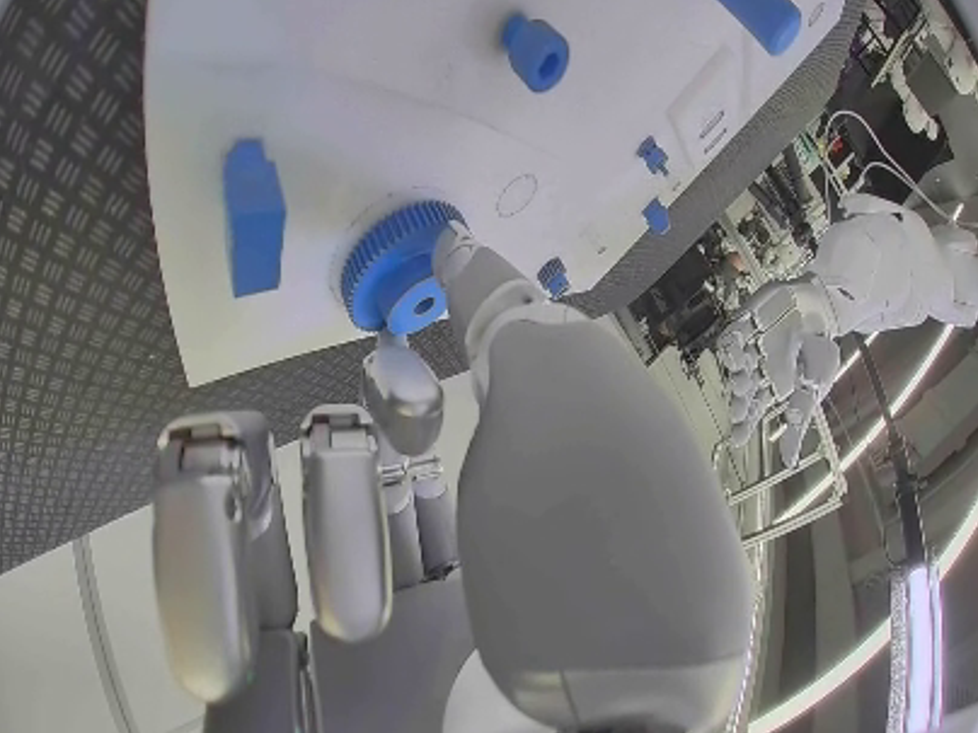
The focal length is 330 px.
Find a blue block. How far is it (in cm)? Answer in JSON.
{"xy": [255, 214], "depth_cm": 5.6}
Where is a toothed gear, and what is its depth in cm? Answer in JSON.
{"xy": [400, 262], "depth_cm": 11.9}
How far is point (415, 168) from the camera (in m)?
0.104
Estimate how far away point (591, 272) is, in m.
0.336
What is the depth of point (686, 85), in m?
0.138
